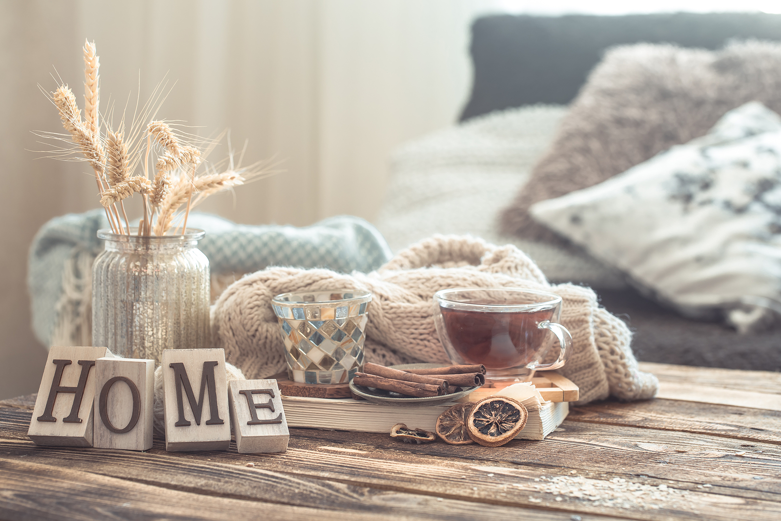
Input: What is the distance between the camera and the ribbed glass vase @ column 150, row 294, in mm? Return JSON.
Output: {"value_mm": 820}
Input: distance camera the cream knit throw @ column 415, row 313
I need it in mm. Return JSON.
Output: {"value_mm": 879}
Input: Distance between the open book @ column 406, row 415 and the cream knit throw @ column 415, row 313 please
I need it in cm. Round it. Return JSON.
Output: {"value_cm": 12}
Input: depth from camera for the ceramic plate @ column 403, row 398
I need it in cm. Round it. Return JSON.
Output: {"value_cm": 78}
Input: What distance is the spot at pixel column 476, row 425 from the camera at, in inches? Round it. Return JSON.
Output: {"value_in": 31}
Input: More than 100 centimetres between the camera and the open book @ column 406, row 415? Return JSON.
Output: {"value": false}
